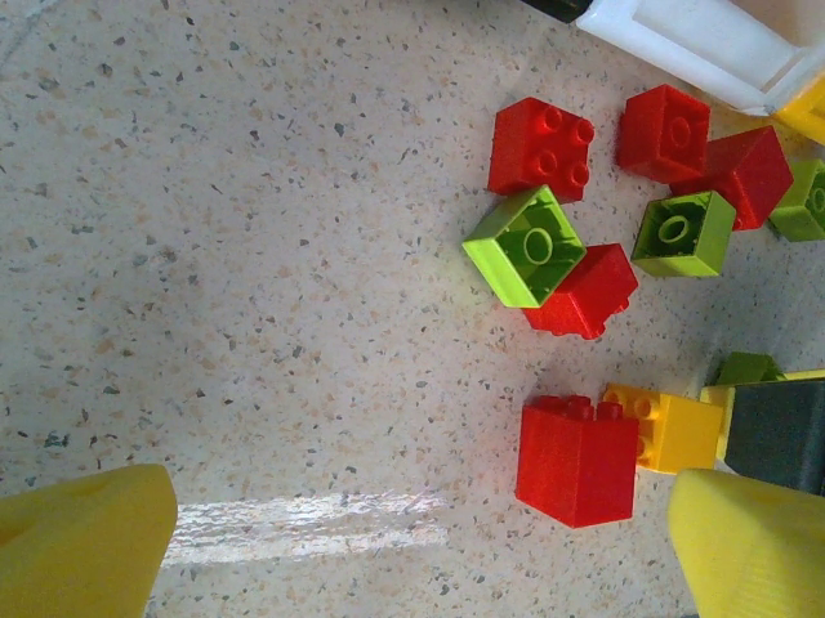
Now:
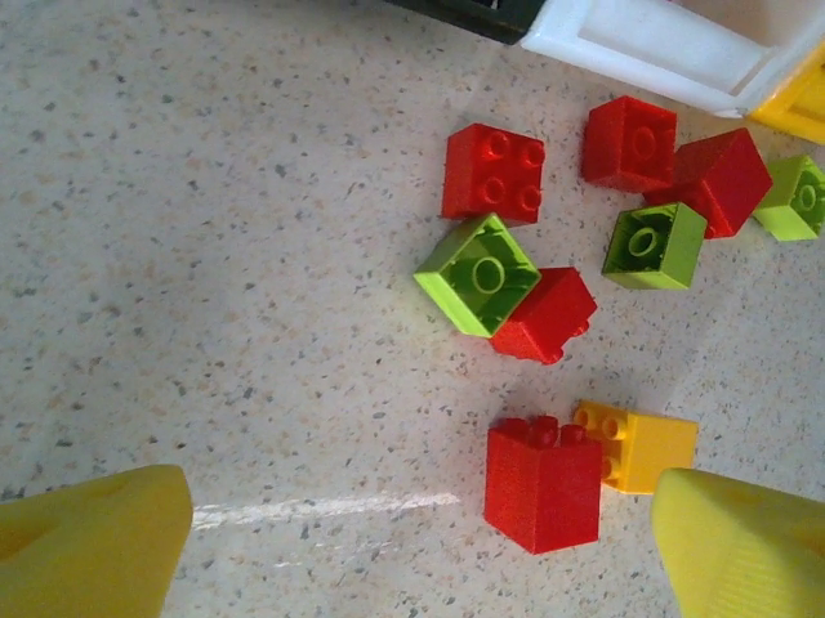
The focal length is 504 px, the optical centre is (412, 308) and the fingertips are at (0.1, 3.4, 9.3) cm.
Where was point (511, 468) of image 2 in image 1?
[547, 442]
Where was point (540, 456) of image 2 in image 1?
[581, 428]
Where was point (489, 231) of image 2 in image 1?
[539, 203]
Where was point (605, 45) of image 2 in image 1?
[655, 31]
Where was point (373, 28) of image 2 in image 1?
[431, 0]
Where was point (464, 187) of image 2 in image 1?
[516, 158]
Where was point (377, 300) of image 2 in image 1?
[424, 267]
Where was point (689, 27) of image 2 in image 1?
[732, 21]
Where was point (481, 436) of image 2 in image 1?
[515, 412]
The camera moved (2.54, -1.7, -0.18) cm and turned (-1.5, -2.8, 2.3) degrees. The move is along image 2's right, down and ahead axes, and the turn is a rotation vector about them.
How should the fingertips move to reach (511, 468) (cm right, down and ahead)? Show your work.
Same point in image 1: (547, 442)
Lens distortion: small
Without the rotation = (547, 442) rotated by (1.5, 2.8, -2.3) degrees = (578, 424)
Shift in x = 578 − 511 = 67 px
Pixels from centre = 578 − 412 = 166 px
Depth = (focal length × move right − pixels from centre × move ahead) / shift = (504 × 2.54 − 166 × (-0.18)) / 67 = (1280.16 − (-29.88)) / 67 = 1310.04 / 67 = 19.6 cm
Right of the camera = (x − centre x) × depth / focal length = (511 − 412) × 19.6 / 504 = 3.9 cm
Down from the camera = (y − centre y) × depth / focal length = (468 − 308) × 19.6 / 504 = 6.2 cm
From the fingertips = (right, down, depth) − fingertips = (3.9, 6.2, 19.6) − (0.1, 3.4, 9.3) = (3.8, 2.8, 10.3) cm
Would the fingertips close on that exact spot? no
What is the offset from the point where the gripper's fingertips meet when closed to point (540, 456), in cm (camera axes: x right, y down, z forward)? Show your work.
Same point in image 1: (581, 428)
Lens distortion: small
Without the rotation = (581, 428) rotated by (1.5, 2.8, -2.3) degrees = (612, 409)
Shift in x = 612 − 540 = 72 px
Pixels from centre = 612 − 412 = 200 px
Depth = (focal length × move right − pixels from centre × move ahead) / shift = (504 × 2.54 − 200 × (-0.18)) / 72 = (1280.16 − (-36)) / 72 = 1316.16 / 72 = 18.3 cm
Right of the camera = (x − centre x) × depth / focal length = (540 − 412) × 18.3 / 504 = 4.6 cm
Down from the camera = (y − centre y) × depth / focal length = (456 − 308) × 18.3 / 504 = 5.4 cm
From the fingertips = (right, down, depth) − fingertips = (4.6, 5.4, 18.3) − (0.1, 3.4, 9.3) = (4.5, 2.0, 9.0) cm
Would the fingertips close on that exact spot? no
